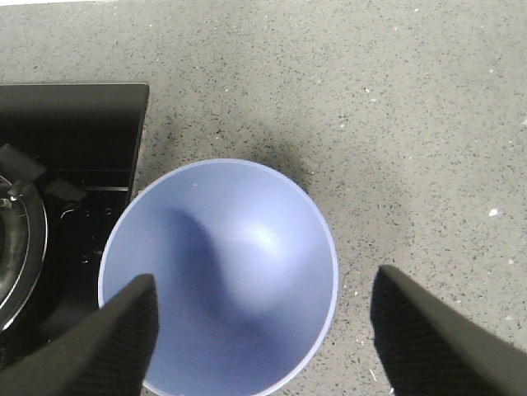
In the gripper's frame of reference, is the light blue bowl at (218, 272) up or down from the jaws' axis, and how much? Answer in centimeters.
You'd move 9.8 centimeters down.
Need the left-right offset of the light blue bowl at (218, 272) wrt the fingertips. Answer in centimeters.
About 3.5 centimeters to the left.
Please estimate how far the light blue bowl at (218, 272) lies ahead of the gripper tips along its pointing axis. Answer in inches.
About 6.7 inches, forward only.
